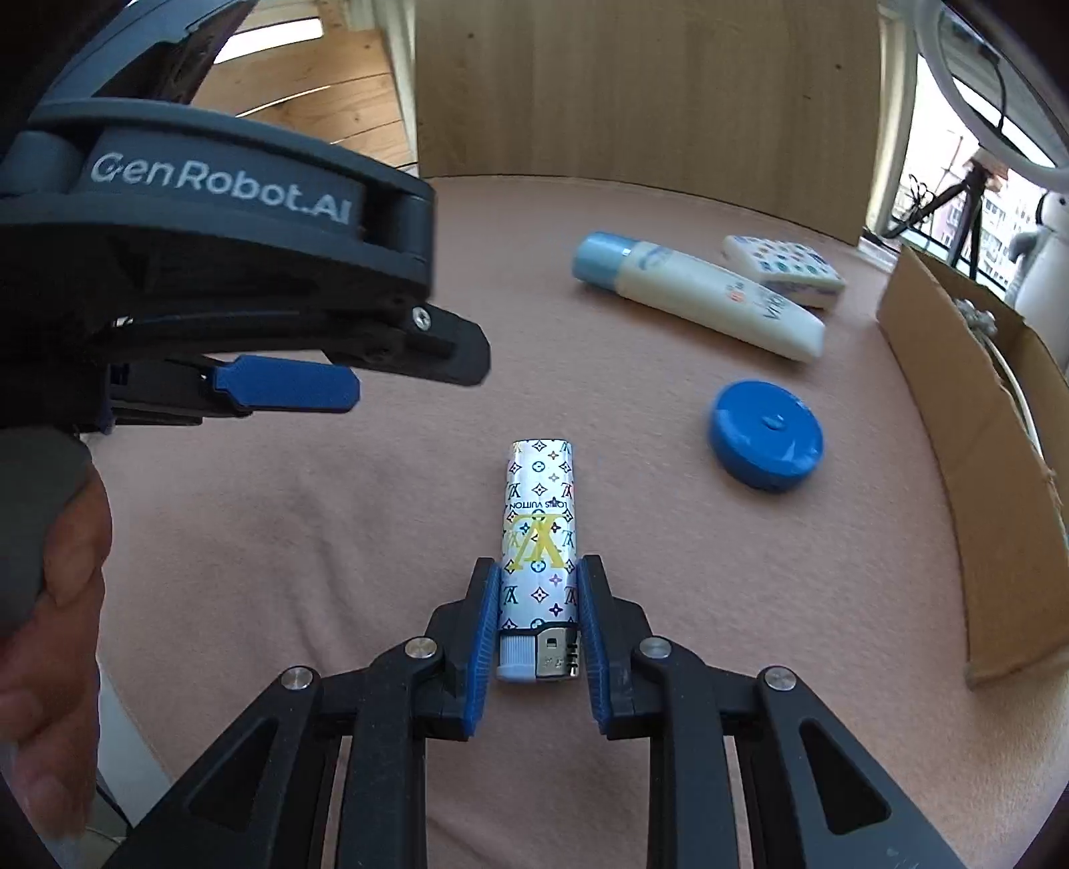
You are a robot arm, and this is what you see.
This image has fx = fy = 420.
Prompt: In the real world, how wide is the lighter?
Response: 0.022 m.

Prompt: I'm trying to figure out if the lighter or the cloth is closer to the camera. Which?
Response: The lighter.

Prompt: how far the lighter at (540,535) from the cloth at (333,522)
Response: 0.080 m.

